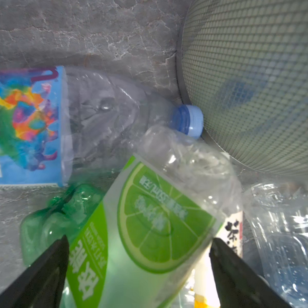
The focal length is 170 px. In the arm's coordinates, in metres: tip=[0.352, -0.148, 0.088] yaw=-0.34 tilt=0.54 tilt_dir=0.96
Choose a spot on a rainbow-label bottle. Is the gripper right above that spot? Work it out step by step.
Rainbow-label bottle: at (13, 125)
Spot straight below the gripper: (133, 251)
Offset right in the picture ≈ -0.068 m
Offset up in the picture ≈ 0.066 m
Picture right, in the arm's axes = (cos(yaw), sin(yaw)) = (cos(-0.34), sin(-0.34)) = (0.943, -0.333)
Picture up, in the arm's axes = (-sin(yaw), cos(yaw)) = (0.333, 0.943)
Move = offset right * picture right + offset up * picture up = -0.068 * (0.943, -0.333) + 0.066 * (0.333, 0.943) = (-0.042, 0.085) m
Target = tip + move = (0.352, -0.148) + (-0.042, 0.085) = (0.310, -0.063) m
Length of the move = sqrt((-0.042)^2 + 0.085^2) = 0.095 m
Lined up (within 0.02 m)? 0.095 >= 0.02, so no
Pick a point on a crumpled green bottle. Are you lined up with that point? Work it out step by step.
Crumpled green bottle: at (45, 226)
Spot straight below the gripper: (133, 251)
Offset right in the picture ≈ -0.056 m
Offset up in the picture ≈ 0.005 m
Picture right, in the arm's axes = (cos(yaw), sin(yaw)) = (cos(-0.34), sin(-0.34)) = (0.943, -0.333)
Picture up, in the arm's axes = (-sin(yaw), cos(yaw)) = (0.333, 0.943)
Move = offset right * picture right + offset up * picture up = -0.056 * (0.943, -0.333) + 0.005 * (0.333, 0.943) = (-0.051, 0.023) m
Target = tip + move = (0.352, -0.148) + (-0.051, 0.023) = (0.301, -0.125) m
Length of the move = sqrt((-0.051)^2 + 0.023^2) = 0.056 m
Lined up (within 0.02 m)? 0.056 >= 0.02, so no
